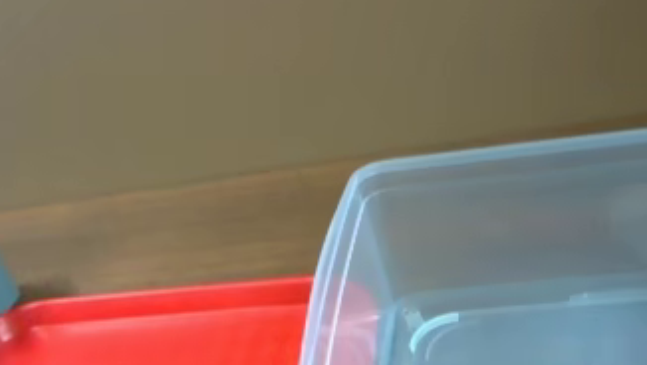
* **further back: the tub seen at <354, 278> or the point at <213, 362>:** the point at <213, 362>
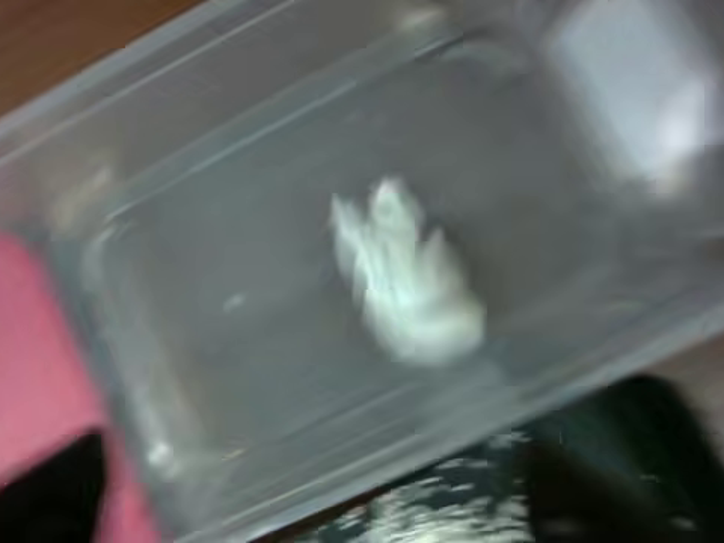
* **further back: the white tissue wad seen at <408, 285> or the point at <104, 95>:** the white tissue wad seen at <408, 285>
